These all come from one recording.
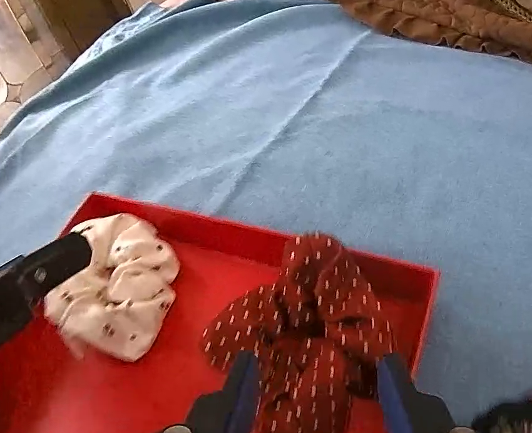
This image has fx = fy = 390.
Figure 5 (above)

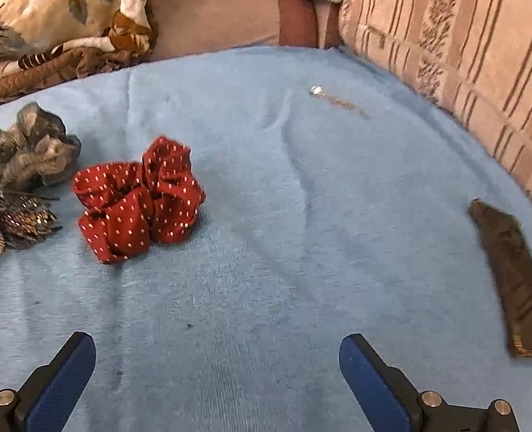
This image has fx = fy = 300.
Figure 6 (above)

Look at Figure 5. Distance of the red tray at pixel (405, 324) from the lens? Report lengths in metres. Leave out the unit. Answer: 0.178
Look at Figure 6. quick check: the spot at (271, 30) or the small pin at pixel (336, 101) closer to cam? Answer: small pin at pixel (336, 101)
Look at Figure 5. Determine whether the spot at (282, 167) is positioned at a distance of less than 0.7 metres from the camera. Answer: Yes.
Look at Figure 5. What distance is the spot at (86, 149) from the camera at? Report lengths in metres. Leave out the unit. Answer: 0.378
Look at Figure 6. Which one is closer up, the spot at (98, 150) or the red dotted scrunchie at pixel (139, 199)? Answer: red dotted scrunchie at pixel (139, 199)
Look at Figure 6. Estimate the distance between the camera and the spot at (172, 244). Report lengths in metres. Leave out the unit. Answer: 0.180
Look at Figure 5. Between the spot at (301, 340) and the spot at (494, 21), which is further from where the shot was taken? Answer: spot at (494, 21)
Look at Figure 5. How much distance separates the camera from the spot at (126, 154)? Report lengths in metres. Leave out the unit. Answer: 0.344
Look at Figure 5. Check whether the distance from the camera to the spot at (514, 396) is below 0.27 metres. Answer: Yes.
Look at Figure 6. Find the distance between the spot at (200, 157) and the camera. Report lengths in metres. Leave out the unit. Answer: 0.247
